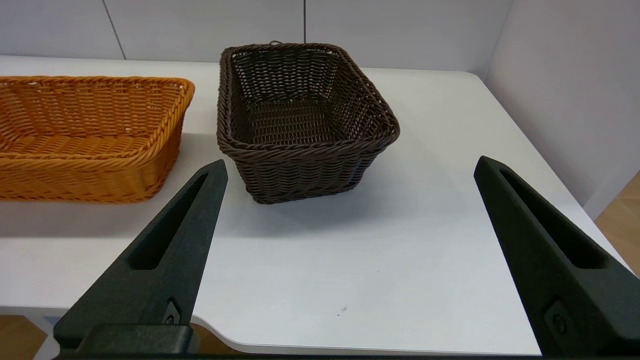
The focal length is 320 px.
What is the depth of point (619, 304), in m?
0.067
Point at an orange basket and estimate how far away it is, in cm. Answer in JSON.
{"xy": [90, 135], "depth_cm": 47.7}
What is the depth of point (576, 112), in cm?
45.4
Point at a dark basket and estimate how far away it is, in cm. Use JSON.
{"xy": [300, 117], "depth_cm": 53.8}
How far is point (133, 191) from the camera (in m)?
0.368
